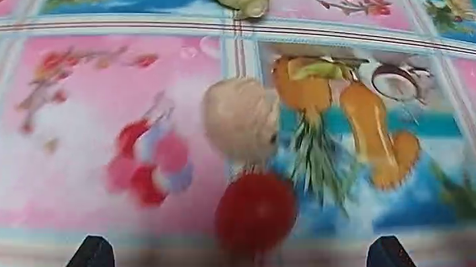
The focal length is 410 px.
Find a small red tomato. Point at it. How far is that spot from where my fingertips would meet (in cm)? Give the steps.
Where the fingertips would meet: at (238, 239), depth ≈ 13.1 cm
Small red tomato: at (257, 204), depth ≈ 15.0 cm
Ahead = object depth - fingertip depth = 15.0 - 13.1 = 1.9 cm
Right of the fingertips ≈ 0.7 cm
Down from the fingertips ≈ -0.8 cm
Total distance = √(ahead² + right² + down²) = √(1.9² + 0.7² + (-0.8)²) = 2.2 cm
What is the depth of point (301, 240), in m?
0.169
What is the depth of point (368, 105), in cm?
22.2
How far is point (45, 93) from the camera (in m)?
0.200
